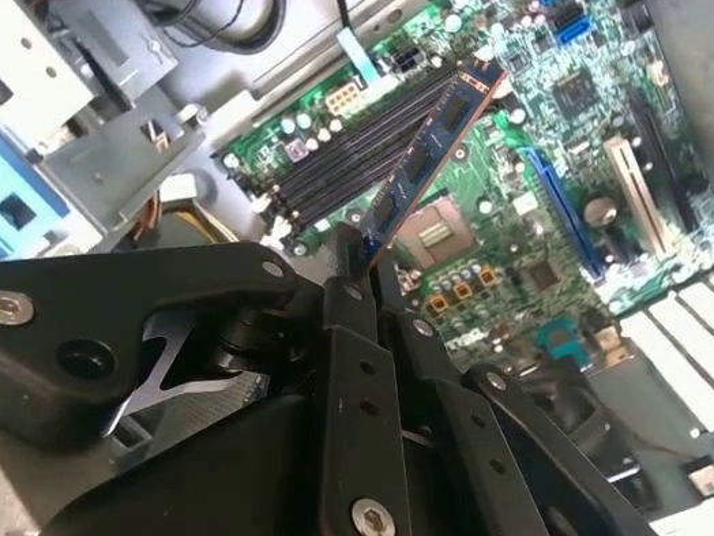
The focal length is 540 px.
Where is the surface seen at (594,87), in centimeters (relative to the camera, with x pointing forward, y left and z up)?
(31.1, -13.5, 10.2)

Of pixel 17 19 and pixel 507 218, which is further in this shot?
pixel 507 218

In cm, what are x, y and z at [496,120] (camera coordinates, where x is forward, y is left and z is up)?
(32.0, -8.2, 8.6)

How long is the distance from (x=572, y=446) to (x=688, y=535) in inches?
7.97

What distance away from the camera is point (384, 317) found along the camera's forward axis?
125mm

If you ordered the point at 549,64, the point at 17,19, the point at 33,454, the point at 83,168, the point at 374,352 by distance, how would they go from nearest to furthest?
the point at 33,454, the point at 374,352, the point at 17,19, the point at 83,168, the point at 549,64

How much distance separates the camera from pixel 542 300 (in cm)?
37.6

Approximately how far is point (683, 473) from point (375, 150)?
23.3 cm

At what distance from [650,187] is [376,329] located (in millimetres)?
285

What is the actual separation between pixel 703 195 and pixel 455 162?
0.16 metres

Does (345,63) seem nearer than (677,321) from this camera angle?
Yes

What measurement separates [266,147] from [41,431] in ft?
0.91

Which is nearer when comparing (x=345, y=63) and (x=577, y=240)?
(x=345, y=63)

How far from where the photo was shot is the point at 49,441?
0.06 meters

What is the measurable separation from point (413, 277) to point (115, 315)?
29.6cm

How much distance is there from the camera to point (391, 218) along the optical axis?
14.3 centimetres

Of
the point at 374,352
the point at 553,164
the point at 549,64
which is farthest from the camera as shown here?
the point at 553,164

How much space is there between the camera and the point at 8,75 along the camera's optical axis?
0.17m

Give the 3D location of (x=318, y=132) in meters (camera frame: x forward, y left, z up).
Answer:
(0.312, 0.022, 0.078)

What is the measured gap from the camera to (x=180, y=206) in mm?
336

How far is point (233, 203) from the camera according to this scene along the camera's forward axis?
35.0 cm

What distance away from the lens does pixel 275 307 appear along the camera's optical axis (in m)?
0.11

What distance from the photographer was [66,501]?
0.198ft
